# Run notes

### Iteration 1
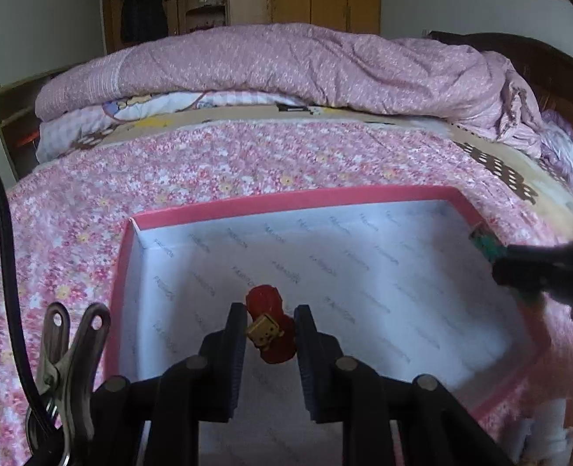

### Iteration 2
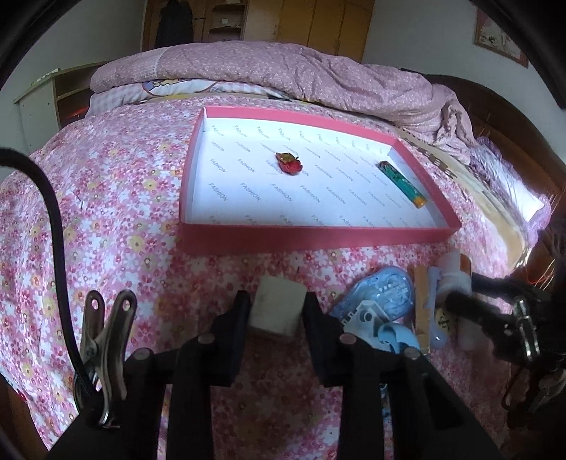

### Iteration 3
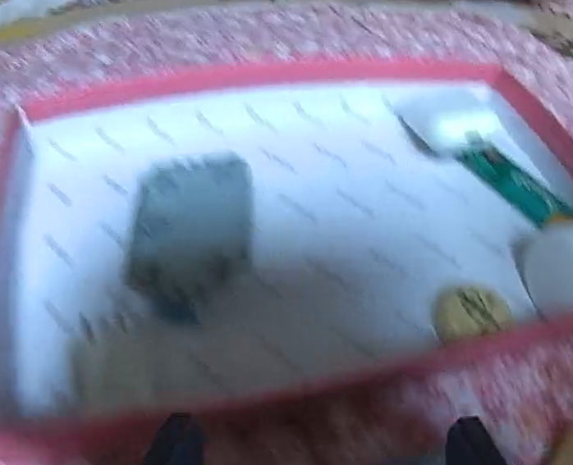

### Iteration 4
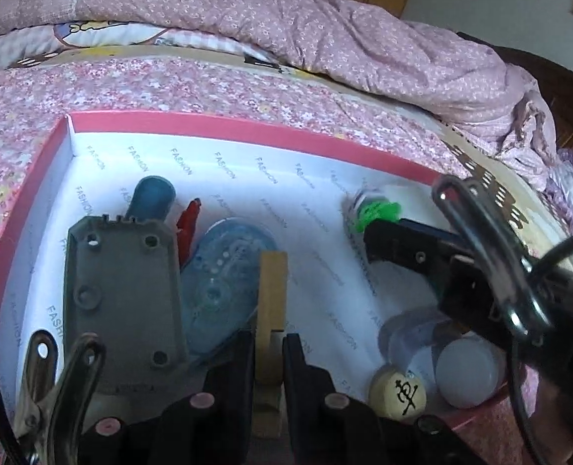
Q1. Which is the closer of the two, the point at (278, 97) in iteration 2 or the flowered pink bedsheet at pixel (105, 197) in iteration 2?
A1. flowered pink bedsheet at pixel (105, 197) in iteration 2

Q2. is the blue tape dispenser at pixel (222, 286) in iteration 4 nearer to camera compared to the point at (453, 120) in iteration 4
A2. yes

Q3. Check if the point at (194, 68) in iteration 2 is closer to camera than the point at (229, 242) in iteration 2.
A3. no

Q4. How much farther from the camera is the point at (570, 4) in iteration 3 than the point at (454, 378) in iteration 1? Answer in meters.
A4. 0.593

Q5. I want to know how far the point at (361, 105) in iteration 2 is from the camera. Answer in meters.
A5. 0.578

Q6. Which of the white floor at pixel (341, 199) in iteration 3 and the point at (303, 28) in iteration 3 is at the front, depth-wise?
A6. white floor at pixel (341, 199) in iteration 3

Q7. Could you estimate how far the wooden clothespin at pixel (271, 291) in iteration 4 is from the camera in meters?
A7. 0.119

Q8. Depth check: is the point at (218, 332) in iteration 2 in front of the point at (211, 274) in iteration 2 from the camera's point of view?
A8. yes

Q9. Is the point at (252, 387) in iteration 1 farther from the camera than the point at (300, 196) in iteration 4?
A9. no

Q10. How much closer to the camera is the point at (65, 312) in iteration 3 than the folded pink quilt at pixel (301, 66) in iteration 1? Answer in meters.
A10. 0.395

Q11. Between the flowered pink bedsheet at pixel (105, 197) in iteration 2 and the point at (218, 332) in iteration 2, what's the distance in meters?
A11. 0.162

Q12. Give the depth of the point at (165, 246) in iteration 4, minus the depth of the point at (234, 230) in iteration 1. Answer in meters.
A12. -0.070

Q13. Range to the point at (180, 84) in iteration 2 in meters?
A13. 0.521

